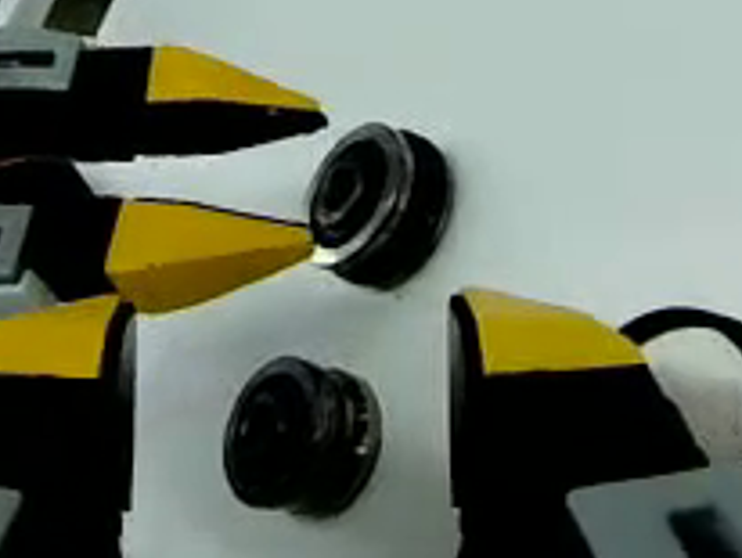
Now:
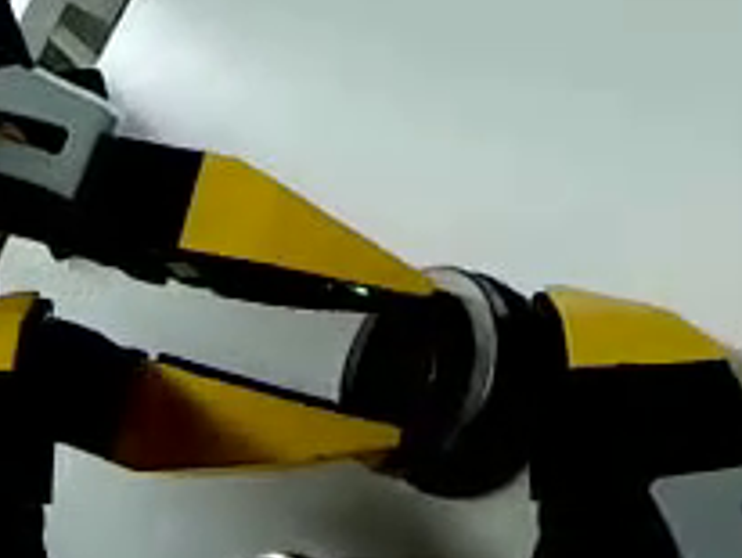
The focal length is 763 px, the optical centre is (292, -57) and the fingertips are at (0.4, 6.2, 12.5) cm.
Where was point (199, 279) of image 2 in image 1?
[162, 144]
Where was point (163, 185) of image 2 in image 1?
[129, 71]
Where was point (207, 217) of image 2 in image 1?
[163, 79]
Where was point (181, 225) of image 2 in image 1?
[146, 89]
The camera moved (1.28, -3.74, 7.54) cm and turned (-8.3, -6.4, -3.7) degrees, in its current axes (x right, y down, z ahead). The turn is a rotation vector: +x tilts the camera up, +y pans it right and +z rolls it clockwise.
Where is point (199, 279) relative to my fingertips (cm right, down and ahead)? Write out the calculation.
Match in image 1: (162, 144)
Lens distortion: noticeable, but triangulation still works here
Corrected for the turn = (162, 144) rotated by (8.3, 6.4, 3.7) degrees = (242, 22)
Parallax in y = 22 - 279 = -257 px
Pixels from centre = 22 - (-57) = 79 px
Depth = (focal length * move down - pixels from centre * move ahead) / parallax = (763 * (-3.74) - 79 * 7.54) / (-257) = (-2853.62 - 595.66) / (-257) = -3449.28 / (-257) = 13.4 cm
Right of the camera ≈ -1.8 cm
Down from the camera ≈ 6.4 cm
From the fingertips = (right, down, depth) - fingertips = (-1.8, 6.4, 13.4) - (0.4, 6.2, 12.5) = (-2.2, 0.2, 0.9) cm
If I closed now, would that point be between the fingertips? maybe
